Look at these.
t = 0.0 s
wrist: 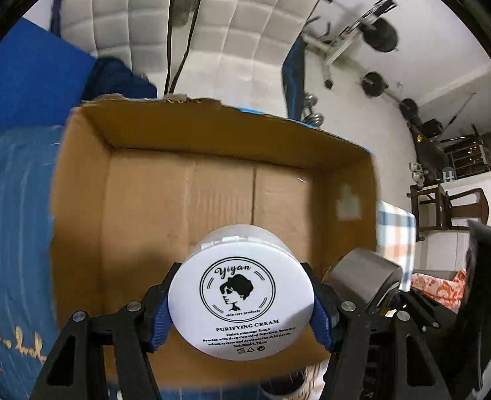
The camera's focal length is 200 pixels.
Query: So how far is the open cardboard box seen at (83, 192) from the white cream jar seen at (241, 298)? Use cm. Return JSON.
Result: {"answer_cm": 19.0}
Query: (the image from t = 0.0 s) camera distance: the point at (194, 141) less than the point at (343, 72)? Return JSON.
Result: {"answer": true}
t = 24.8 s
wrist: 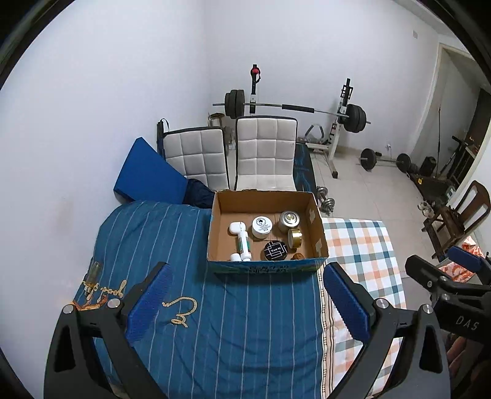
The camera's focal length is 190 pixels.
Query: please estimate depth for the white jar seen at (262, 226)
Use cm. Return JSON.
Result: {"answer_cm": 60.3}
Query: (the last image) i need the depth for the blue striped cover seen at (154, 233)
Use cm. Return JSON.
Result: {"answer_cm": 60.0}
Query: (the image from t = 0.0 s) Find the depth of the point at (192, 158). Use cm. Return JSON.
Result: {"answer_cm": 25.3}
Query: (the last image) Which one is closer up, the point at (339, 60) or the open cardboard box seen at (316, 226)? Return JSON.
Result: {"answer": "open cardboard box seen at (316, 226)"}
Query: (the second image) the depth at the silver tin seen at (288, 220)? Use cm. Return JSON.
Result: {"answer_cm": 59.6}
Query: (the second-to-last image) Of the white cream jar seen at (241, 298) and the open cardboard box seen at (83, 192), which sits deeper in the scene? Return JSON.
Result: {"answer": "open cardboard box"}
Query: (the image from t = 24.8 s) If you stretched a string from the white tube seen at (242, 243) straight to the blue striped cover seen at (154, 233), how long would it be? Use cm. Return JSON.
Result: {"answer_cm": 31.5}
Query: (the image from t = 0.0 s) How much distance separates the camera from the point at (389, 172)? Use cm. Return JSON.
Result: {"answer_cm": 146.4}
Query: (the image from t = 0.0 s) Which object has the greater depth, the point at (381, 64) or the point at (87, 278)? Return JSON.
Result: {"answer": "point at (381, 64)"}
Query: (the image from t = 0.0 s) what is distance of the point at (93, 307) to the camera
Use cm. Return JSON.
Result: {"answer_cm": 16.5}
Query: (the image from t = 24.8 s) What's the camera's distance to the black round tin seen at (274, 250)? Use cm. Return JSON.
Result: {"answer_cm": 55.5}
